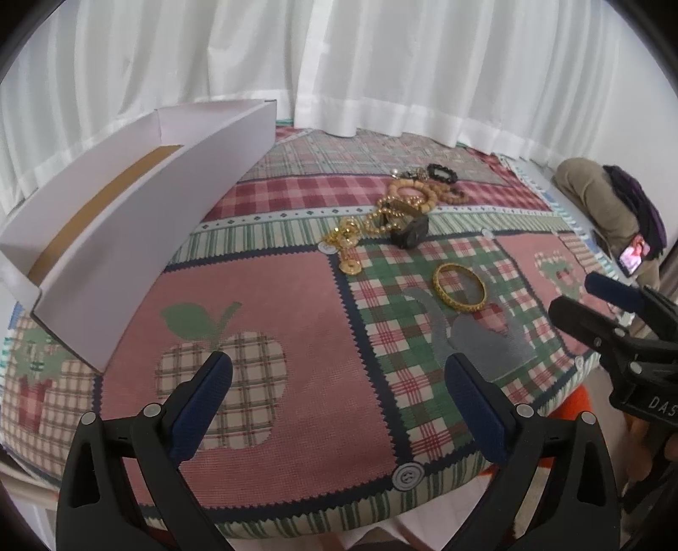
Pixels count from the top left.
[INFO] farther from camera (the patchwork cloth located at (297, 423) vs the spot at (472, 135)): spot at (472, 135)
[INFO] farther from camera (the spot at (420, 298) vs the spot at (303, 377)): spot at (420, 298)
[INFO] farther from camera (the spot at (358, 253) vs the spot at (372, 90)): spot at (372, 90)
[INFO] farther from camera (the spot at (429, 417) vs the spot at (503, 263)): spot at (503, 263)
